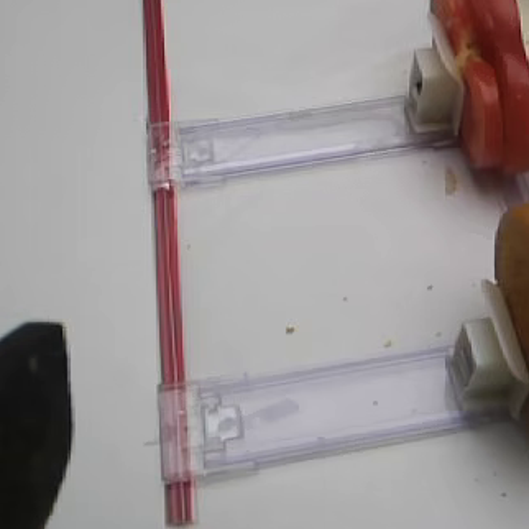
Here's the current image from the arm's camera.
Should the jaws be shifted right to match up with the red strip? No
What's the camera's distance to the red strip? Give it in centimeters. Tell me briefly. Looks like 35.3 cm.
